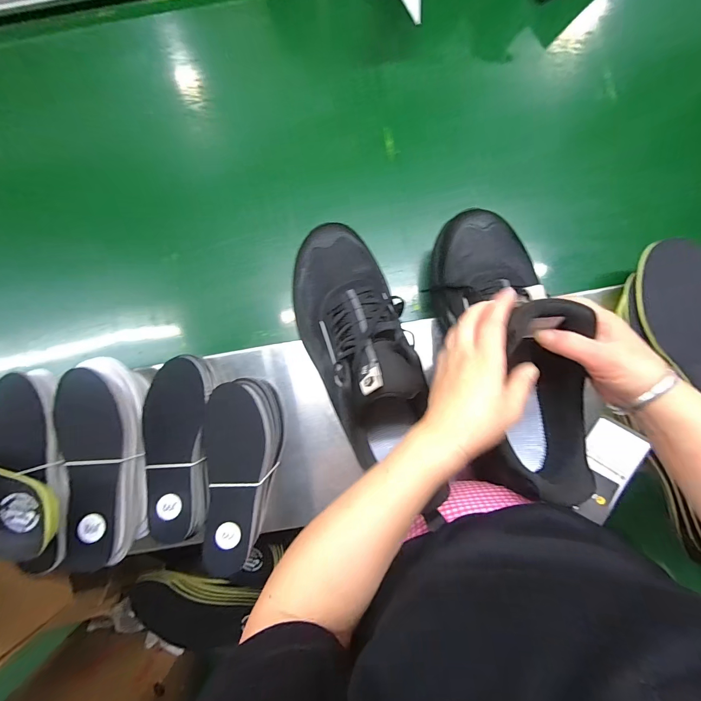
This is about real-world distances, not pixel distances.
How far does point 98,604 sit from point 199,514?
0.562 meters

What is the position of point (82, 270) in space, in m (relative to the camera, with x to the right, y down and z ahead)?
(-0.582, -0.174, 0.743)

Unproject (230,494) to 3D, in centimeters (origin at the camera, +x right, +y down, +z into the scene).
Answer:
(-13.8, 16.6, 39.5)

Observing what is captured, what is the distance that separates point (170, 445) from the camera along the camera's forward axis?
0.413 meters

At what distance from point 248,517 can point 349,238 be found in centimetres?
34.1

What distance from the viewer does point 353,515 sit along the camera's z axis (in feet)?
0.832

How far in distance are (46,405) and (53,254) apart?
490mm

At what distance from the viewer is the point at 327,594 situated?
23.9 centimetres

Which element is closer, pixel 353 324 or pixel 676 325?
pixel 353 324

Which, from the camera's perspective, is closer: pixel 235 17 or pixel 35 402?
pixel 35 402

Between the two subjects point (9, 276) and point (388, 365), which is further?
point (9, 276)

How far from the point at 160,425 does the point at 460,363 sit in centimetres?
35.6

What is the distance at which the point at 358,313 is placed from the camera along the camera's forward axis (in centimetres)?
34.9

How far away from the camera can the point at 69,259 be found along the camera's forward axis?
72.1 cm

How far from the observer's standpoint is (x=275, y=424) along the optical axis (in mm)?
432

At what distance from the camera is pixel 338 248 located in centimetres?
39.5

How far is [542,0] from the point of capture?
0.515 metres

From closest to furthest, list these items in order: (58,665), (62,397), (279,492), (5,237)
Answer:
(62,397) → (279,492) → (5,237) → (58,665)

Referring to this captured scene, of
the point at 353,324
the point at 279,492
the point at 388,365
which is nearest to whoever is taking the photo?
the point at 388,365

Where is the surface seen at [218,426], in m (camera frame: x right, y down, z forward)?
(-0.157, 0.090, 0.405)

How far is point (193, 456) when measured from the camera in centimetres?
40.7

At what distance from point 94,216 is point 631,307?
99.3cm

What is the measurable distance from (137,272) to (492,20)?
873mm
